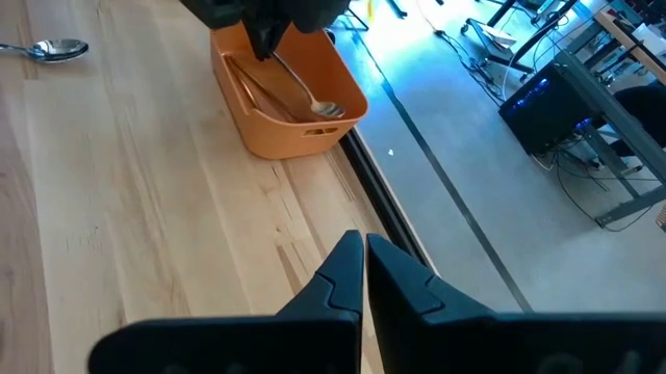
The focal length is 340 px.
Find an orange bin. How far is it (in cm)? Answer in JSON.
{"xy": [278, 139], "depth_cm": 35.3}
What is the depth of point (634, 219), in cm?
275.2
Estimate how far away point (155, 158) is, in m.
0.335
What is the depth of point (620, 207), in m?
2.545
